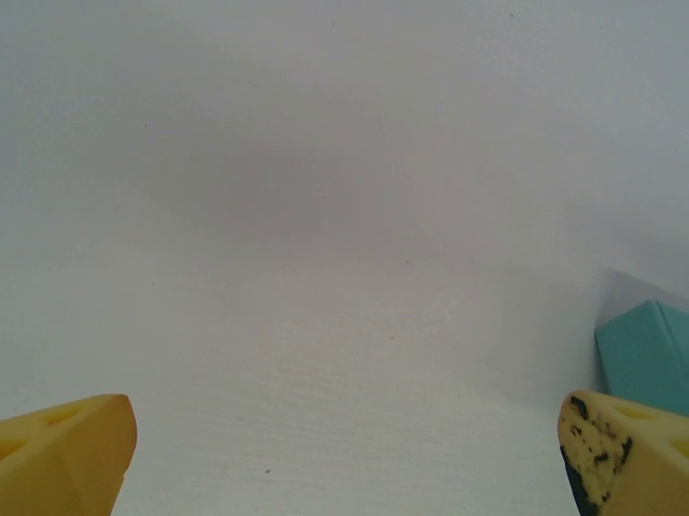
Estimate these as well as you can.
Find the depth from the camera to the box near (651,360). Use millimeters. about 223 millimeters
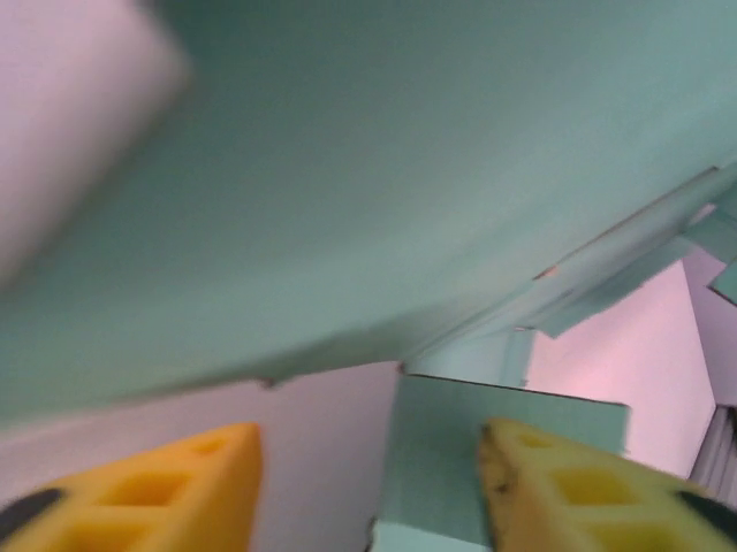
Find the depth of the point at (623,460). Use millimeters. about 71 millimeters
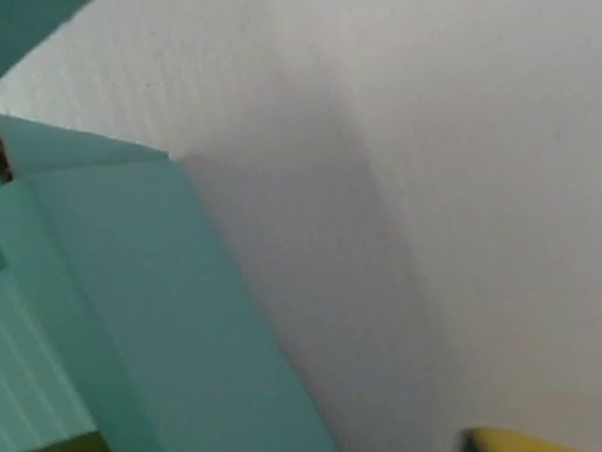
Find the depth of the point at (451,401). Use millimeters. about 107 millimeters
